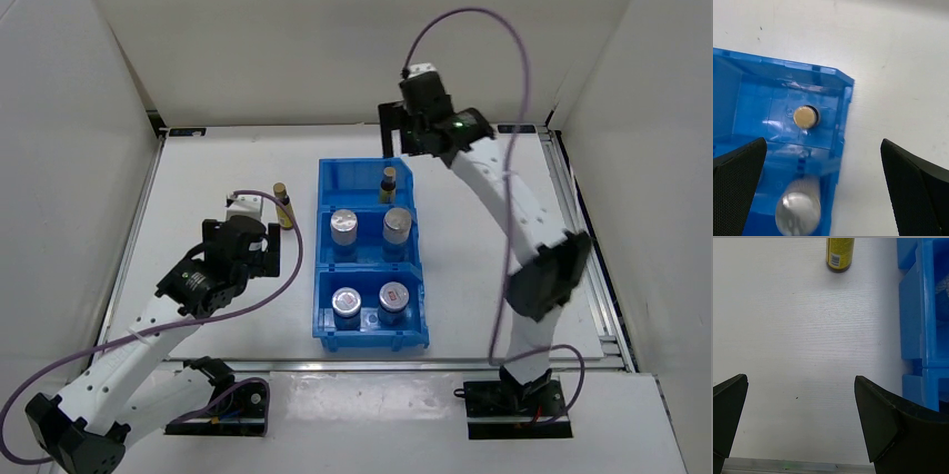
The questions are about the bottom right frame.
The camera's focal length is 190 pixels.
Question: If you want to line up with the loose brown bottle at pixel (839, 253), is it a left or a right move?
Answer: Easy: right.

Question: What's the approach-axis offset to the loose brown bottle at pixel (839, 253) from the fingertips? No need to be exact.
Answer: About 21 cm.

